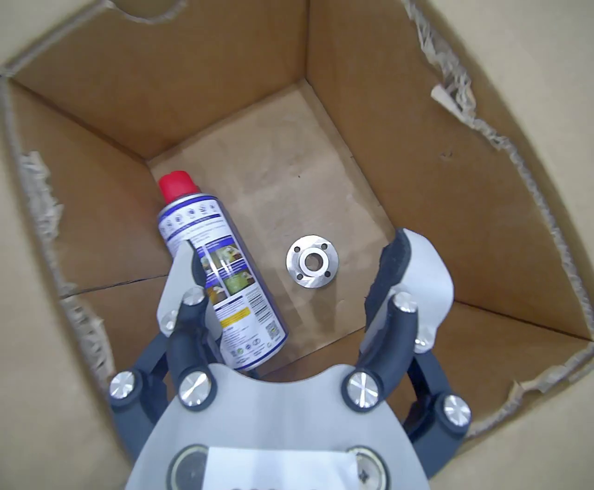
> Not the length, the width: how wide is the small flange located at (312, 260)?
5.8 cm.
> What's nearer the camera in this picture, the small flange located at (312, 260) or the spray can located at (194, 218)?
The spray can.
